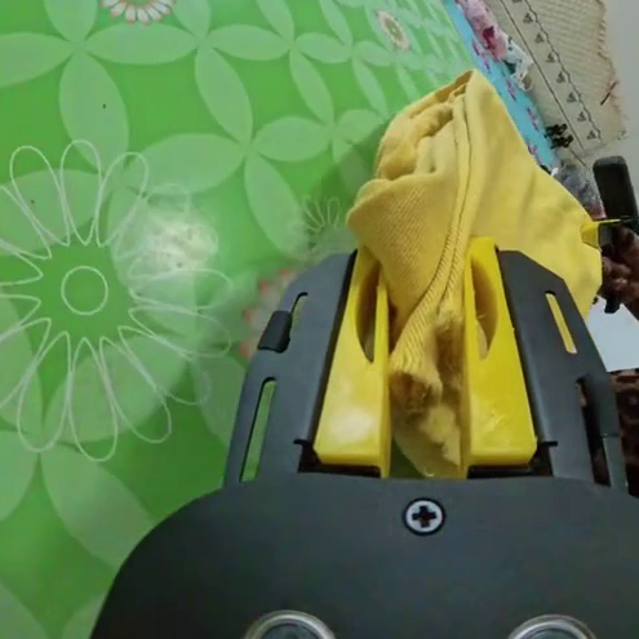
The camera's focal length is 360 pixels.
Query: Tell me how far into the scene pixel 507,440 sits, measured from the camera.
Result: Roughly 0.063 m from the viewpoint.
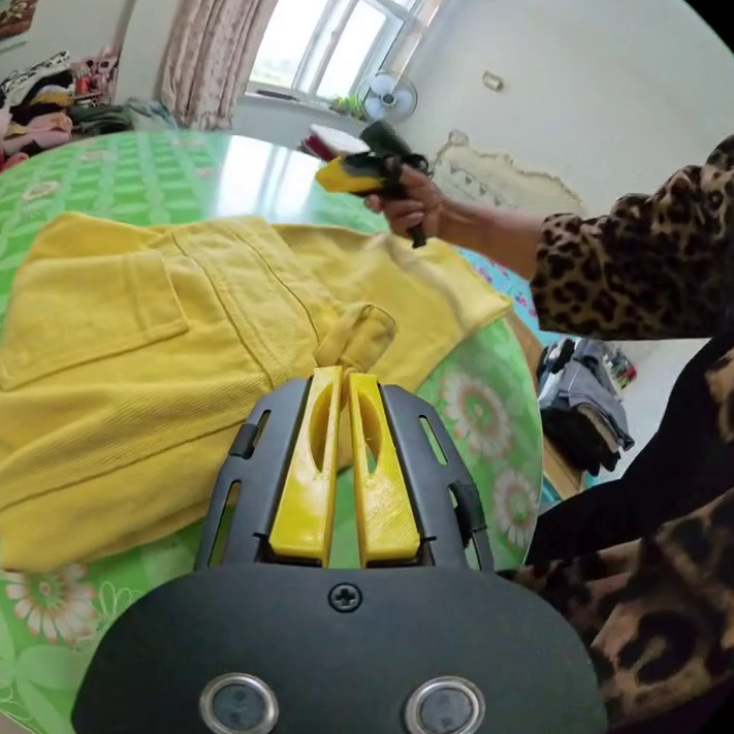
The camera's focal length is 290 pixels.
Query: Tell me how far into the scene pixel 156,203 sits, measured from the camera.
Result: Roughly 0.303 m from the viewpoint.
